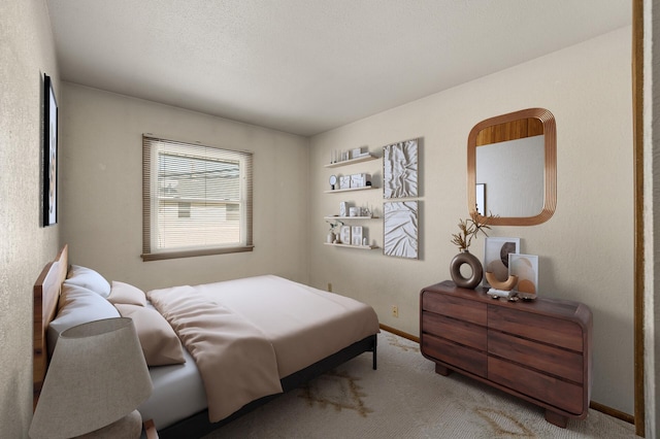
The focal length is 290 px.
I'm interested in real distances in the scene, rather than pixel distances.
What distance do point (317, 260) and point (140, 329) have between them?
10.1 ft

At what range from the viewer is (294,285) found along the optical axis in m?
3.23

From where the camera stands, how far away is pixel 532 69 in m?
2.43

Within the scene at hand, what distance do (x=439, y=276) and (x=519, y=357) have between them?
1.08 m

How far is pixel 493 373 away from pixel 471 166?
1791mm

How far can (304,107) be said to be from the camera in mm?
3457

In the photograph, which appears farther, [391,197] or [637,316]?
[391,197]

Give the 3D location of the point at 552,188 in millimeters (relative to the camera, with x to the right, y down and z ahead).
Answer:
(1782, -252, 2328)

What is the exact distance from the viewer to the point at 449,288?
2.58 metres

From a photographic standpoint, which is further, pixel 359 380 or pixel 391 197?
pixel 391 197

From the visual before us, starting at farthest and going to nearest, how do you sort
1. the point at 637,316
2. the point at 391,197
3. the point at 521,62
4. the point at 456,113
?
the point at 391,197 → the point at 456,113 → the point at 521,62 → the point at 637,316

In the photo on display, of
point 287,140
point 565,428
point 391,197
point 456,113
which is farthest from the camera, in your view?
point 287,140

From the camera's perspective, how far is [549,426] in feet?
6.35

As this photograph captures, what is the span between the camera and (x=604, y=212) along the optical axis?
211cm

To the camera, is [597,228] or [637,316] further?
[597,228]

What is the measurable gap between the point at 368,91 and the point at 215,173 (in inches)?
85.6

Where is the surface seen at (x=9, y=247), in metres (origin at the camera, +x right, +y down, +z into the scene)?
(-0.98, 0.09, 0.88)

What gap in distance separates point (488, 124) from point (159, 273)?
149 inches

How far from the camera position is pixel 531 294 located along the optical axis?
7.35ft

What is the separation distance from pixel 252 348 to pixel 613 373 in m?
2.55

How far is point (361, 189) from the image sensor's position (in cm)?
378

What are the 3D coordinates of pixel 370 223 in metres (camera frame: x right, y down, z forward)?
(0.53, 0.05, 3.79)

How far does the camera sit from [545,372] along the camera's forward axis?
1943mm
